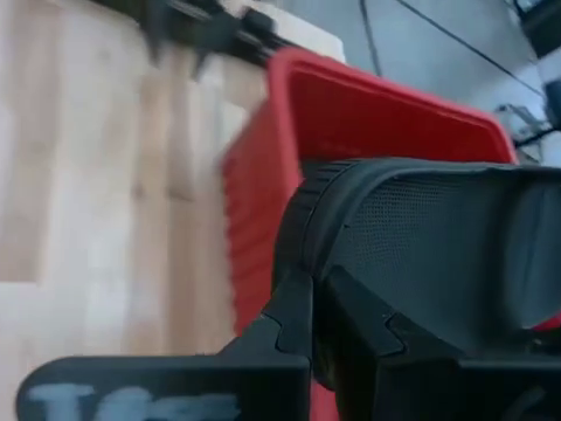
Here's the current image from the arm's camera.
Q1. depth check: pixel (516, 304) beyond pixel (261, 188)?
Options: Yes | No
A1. No

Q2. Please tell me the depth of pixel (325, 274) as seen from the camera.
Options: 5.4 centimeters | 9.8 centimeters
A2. 9.8 centimeters

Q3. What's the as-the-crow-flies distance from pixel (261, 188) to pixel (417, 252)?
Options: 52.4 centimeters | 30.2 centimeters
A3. 30.2 centimeters

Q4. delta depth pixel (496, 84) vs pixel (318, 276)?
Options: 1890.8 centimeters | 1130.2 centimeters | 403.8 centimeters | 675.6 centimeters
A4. 403.8 centimeters

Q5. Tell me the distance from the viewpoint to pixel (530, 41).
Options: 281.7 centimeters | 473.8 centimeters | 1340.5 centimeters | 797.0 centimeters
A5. 473.8 centimeters

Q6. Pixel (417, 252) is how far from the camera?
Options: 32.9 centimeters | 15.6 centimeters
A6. 15.6 centimeters

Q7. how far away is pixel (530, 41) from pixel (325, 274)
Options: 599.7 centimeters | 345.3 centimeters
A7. 599.7 centimeters

